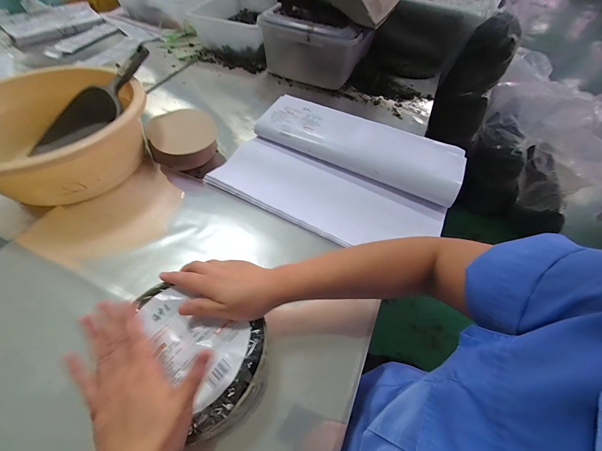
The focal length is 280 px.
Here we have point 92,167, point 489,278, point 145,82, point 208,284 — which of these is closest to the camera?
point 489,278

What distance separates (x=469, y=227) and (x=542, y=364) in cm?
144.3

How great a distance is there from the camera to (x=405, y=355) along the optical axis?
106.1cm

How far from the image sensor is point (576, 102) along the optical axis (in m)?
0.958

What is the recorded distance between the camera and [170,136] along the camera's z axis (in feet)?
1.966

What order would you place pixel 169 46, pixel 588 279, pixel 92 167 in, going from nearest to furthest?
pixel 588 279
pixel 92 167
pixel 169 46

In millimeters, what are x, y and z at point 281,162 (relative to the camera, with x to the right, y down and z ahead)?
(-47, -150, 655)

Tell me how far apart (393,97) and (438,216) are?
0.498 metres

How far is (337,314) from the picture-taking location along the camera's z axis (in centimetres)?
49.4

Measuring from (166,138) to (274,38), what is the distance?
0.486 m

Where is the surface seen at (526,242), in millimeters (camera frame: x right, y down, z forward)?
(233, 18, 284)

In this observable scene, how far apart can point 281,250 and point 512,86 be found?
4.010 feet

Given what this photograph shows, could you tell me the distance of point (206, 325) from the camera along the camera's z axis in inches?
13.94

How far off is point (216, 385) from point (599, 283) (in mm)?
359

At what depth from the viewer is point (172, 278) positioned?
0.363m

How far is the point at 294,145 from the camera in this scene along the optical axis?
0.659 m

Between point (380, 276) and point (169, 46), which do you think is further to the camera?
point (169, 46)

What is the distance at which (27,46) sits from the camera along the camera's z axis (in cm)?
99.9

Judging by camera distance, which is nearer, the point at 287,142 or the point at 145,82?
the point at 287,142

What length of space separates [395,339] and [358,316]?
27.82 inches

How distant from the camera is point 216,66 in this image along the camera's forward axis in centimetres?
94.3

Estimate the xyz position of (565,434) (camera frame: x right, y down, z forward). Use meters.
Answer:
(0.170, 0.135, 0.177)

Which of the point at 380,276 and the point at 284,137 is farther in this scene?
the point at 284,137
